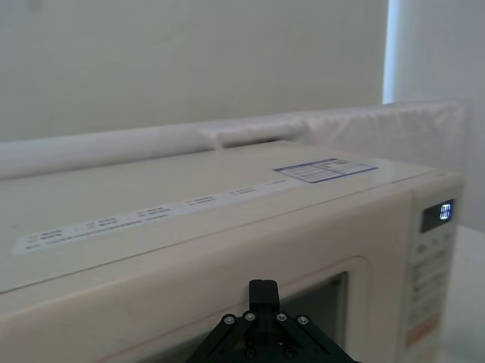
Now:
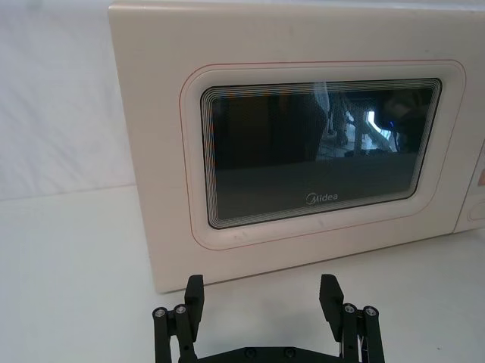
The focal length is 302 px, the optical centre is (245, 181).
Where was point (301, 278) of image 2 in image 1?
out of view
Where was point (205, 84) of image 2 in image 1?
out of view
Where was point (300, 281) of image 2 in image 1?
out of view
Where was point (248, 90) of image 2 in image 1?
out of view
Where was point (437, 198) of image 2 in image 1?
out of view
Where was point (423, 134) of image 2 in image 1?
[338, 327]
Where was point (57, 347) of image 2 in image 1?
out of view
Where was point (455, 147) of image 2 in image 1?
[374, 326]
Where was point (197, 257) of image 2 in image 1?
out of view
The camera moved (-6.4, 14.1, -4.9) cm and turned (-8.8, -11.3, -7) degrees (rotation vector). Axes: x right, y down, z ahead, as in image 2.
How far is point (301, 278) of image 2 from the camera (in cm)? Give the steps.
Same point in image 1: out of view, so can't triangulate
Depth by eye ≈ 30.5 cm
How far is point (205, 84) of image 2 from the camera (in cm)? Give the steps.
Same point in image 1: out of view, so can't triangulate
Depth by eye ≈ 21.0 cm
